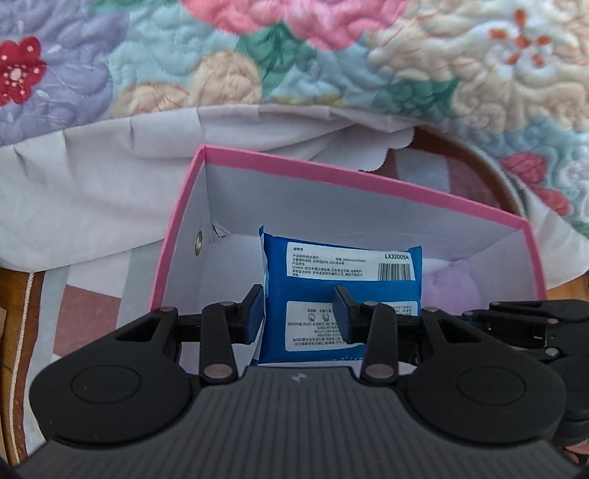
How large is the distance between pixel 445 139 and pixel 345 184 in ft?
0.386

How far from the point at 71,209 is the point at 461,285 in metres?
0.349

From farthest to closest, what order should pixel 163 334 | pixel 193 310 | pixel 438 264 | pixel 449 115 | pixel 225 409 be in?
pixel 438 264, pixel 193 310, pixel 449 115, pixel 163 334, pixel 225 409

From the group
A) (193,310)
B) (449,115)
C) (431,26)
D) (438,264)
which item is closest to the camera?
(431,26)

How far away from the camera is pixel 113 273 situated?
0.203 meters

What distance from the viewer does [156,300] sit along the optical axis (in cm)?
10.8

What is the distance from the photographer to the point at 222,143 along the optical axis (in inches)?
7.76

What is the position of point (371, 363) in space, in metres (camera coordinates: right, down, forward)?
(0.019, 0.035, 0.063)

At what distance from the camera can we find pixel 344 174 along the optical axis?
6.38 inches

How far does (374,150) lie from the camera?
0.775 ft

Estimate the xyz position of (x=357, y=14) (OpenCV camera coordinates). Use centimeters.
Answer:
(3.3, -11.8, 11.5)

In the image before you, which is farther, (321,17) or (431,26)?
(321,17)

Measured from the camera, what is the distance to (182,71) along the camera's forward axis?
0.149 meters

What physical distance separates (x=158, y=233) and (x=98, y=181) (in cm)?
7.1

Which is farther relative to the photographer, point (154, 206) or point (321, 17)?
point (154, 206)

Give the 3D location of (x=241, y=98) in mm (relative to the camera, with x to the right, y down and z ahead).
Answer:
(-40, -93, 178)

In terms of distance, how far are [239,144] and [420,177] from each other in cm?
19.0

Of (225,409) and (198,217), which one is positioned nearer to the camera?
(225,409)

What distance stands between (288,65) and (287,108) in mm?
35

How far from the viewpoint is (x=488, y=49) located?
0.099 metres

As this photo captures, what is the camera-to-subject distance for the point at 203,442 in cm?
3.8

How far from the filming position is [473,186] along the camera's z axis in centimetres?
22.6

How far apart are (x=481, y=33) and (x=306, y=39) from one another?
10.5 centimetres
